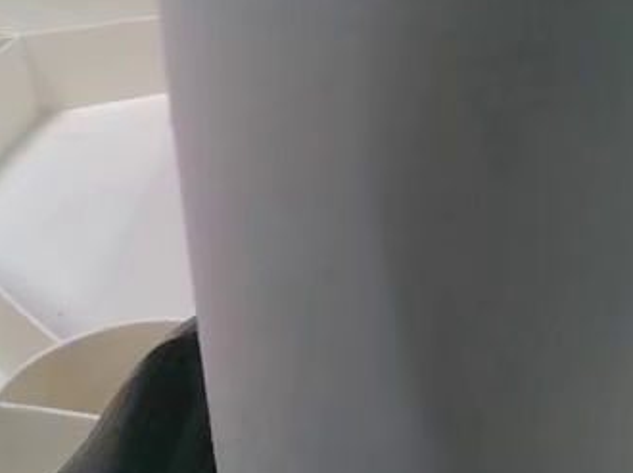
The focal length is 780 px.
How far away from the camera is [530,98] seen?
44 mm

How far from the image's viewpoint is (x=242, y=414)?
0.06 meters

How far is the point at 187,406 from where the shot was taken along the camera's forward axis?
6.4 centimetres

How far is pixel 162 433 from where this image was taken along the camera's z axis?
0.06m

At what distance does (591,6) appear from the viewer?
4.2 cm

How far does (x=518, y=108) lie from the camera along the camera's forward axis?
45 millimetres
